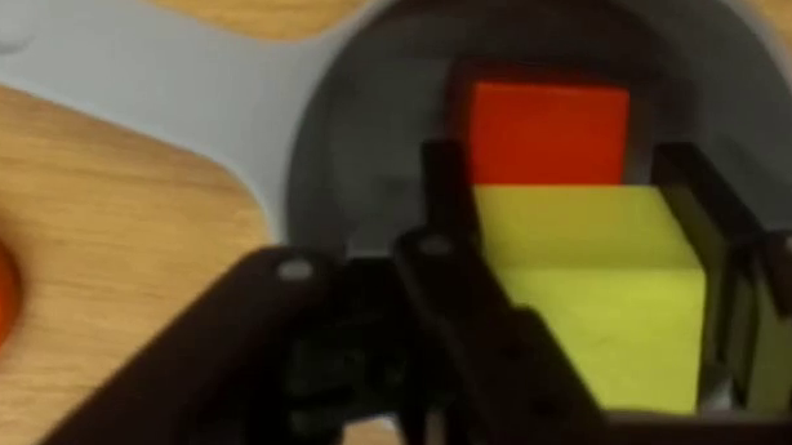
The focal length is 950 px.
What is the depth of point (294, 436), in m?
0.12
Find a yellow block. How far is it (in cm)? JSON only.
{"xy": [628, 329], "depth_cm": 13.8}
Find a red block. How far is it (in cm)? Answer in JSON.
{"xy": [548, 132], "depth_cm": 17.0}
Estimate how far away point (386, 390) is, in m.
0.12
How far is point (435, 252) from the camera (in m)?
0.12
